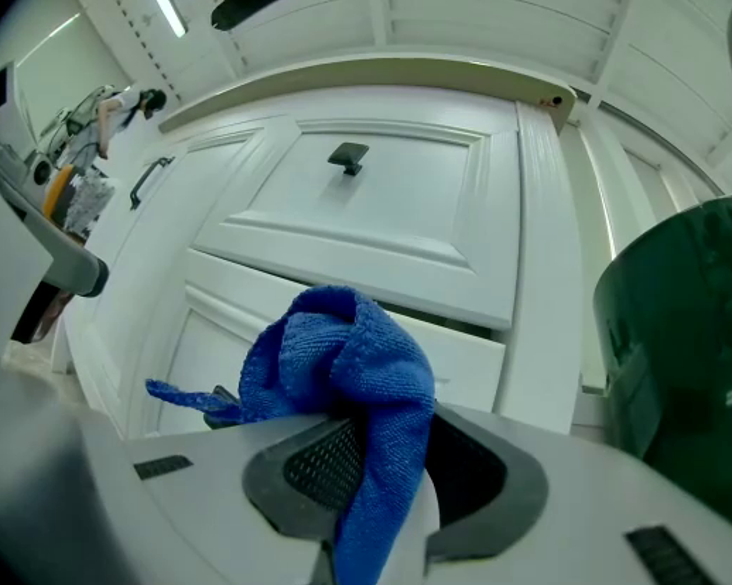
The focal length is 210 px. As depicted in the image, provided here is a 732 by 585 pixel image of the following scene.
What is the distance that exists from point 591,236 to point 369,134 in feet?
4.376

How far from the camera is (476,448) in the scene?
0.054 metres

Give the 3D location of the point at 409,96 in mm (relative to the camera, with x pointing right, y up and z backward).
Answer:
(47, 263, -224)

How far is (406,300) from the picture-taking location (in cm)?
12.9

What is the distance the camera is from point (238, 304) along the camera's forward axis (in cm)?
15.3

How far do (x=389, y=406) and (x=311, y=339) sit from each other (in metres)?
0.039

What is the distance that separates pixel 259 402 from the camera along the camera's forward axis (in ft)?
0.313

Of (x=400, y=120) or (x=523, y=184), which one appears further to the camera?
(x=400, y=120)

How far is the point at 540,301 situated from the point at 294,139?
0.297 metres

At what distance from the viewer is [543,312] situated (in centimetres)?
10.5

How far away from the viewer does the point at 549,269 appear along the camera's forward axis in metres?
0.113

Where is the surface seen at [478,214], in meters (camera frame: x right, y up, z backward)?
(0.083, 0.061, -0.142)

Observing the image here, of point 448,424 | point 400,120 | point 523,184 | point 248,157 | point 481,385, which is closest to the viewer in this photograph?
point 448,424

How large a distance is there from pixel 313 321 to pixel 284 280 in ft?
0.250

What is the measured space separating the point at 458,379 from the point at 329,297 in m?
0.082

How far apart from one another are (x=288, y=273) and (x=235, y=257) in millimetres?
60

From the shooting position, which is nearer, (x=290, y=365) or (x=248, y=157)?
(x=290, y=365)

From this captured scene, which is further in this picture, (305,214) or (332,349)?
(305,214)

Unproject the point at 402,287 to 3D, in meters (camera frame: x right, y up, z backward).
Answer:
(0.022, 0.003, -0.132)

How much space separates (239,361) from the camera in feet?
0.471

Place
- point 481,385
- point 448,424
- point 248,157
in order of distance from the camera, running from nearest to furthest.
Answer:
point 448,424, point 481,385, point 248,157

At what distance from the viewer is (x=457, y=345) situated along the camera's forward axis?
112 mm

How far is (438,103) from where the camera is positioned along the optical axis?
0.680ft
